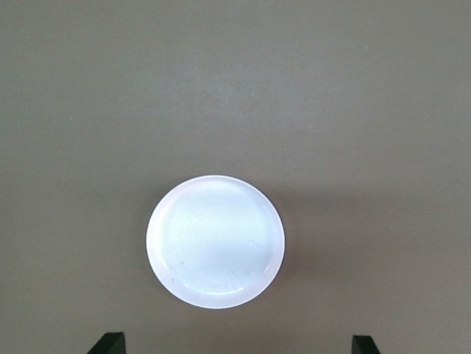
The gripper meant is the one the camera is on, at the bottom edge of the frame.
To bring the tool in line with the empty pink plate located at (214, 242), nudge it left.
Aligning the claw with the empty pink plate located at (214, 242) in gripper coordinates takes 5.8 centimetres to the left and 3.6 centimetres down.
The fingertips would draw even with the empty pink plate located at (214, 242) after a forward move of 36.5 centimetres.
